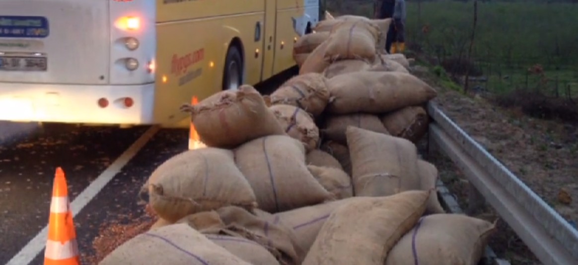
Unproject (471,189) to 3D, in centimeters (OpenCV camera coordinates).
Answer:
(111, 34, 519)

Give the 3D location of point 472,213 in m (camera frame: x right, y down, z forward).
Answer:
(1.11, 0.49, 5.16)

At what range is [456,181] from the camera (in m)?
6.49

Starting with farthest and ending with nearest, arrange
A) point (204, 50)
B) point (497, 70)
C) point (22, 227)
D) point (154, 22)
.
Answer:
1. point (497, 70)
2. point (204, 50)
3. point (154, 22)
4. point (22, 227)

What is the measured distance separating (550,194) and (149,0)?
3.70 meters

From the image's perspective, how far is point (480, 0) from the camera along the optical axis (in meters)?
42.2

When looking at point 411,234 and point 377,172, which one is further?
point 377,172

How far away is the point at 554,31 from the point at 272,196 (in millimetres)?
27953

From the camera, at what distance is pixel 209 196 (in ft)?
13.3

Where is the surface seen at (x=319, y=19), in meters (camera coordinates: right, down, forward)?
(0.61, -2.31, 17.42)

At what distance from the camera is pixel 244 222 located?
154 inches

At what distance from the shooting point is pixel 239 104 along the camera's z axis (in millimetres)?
5234

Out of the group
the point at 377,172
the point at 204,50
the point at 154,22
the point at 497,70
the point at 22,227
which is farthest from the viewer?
the point at 497,70

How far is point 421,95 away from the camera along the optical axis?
6.66 meters

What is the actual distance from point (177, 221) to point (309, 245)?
630 mm

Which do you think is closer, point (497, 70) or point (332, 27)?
point (332, 27)

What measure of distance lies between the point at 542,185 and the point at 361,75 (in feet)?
5.66

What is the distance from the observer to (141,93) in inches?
292

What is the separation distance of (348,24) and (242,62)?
73.6 inches

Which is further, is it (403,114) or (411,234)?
(403,114)

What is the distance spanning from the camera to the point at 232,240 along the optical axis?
3596mm

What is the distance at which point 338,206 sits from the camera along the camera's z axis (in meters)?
4.22

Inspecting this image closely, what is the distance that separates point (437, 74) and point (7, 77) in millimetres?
9766
